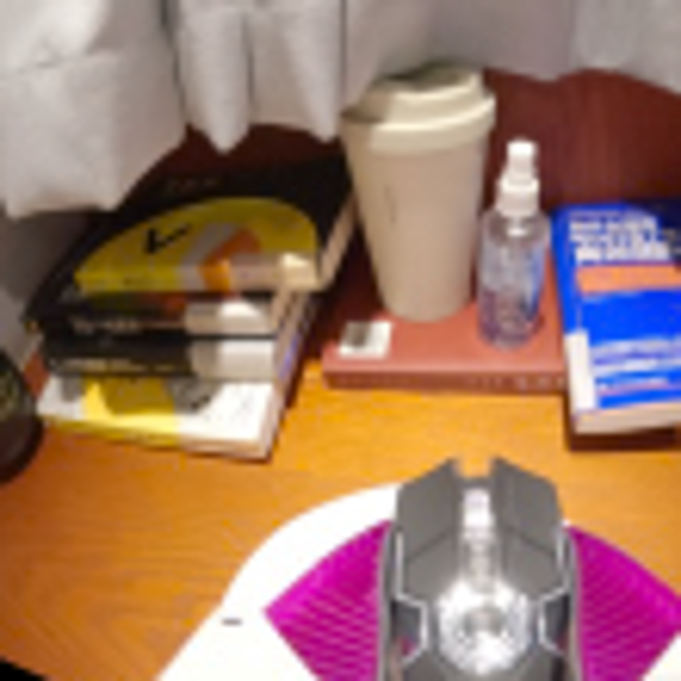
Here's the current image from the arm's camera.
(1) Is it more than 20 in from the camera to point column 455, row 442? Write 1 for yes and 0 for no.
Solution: 0
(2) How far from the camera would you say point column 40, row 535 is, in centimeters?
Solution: around 32.9 cm
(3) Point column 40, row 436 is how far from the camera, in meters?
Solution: around 0.397 m
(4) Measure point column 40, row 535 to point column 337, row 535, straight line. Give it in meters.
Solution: around 0.228 m
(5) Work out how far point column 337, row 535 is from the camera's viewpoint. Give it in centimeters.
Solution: around 29.7 cm
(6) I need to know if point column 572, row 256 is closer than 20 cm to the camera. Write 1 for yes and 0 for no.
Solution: 0
